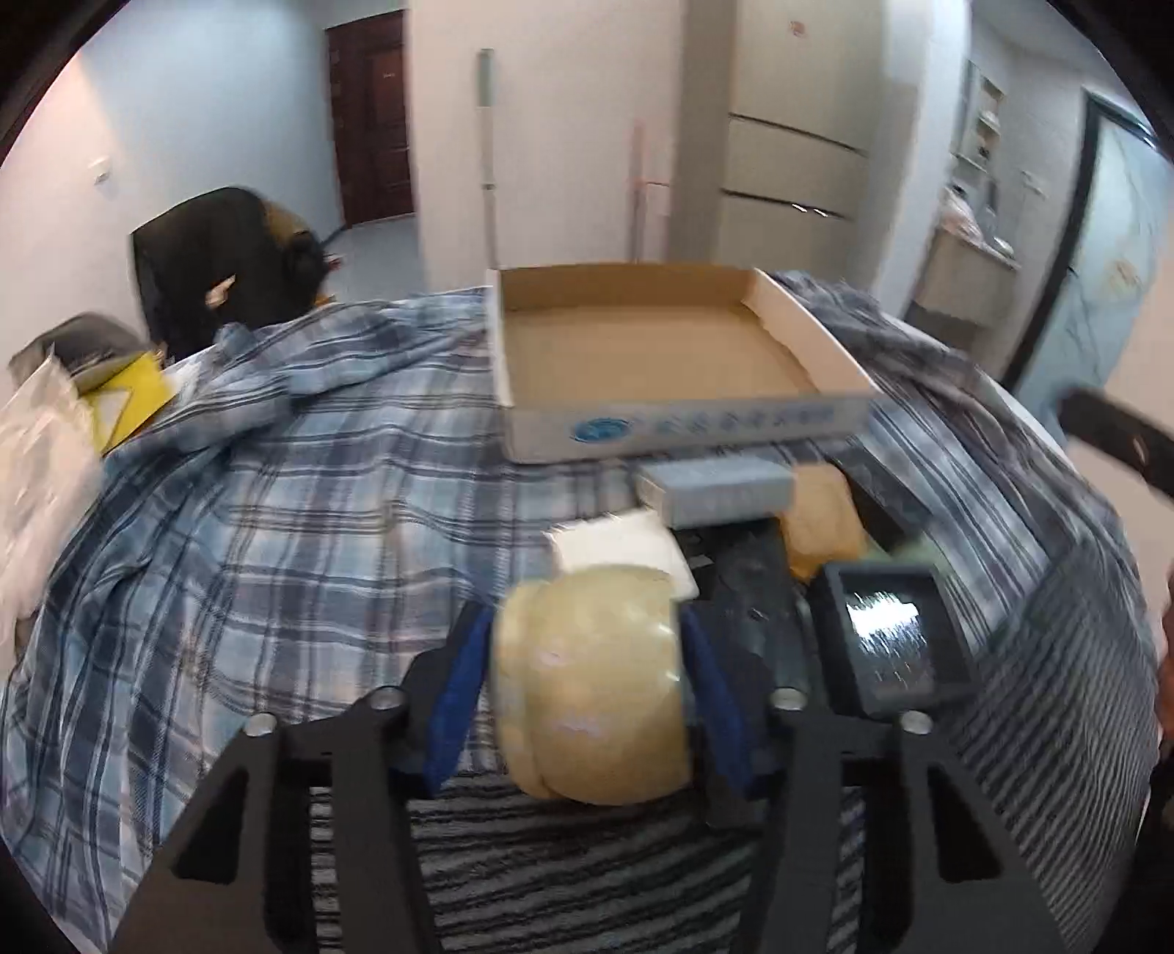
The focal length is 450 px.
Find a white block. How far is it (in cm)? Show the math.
Location: (623, 542)
Opposite edges: (553, 528), (685, 559)
Size in the image = sqrt((685 - 553)**2 + (559 - 528)**2) = 136 px
Real size ~ 5.8 cm
Distance = focal length * real size / size in the image = 450 * 5.8 / 136 = 19.2 cm
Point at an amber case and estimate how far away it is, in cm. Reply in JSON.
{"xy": [822, 528], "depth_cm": 19.6}
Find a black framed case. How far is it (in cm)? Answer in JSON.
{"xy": [888, 638], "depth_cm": 14.7}
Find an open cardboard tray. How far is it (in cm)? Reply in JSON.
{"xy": [689, 432], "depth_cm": 24.8}
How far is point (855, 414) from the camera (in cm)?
26.6
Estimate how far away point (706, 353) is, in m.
0.330
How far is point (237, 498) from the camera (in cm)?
22.2
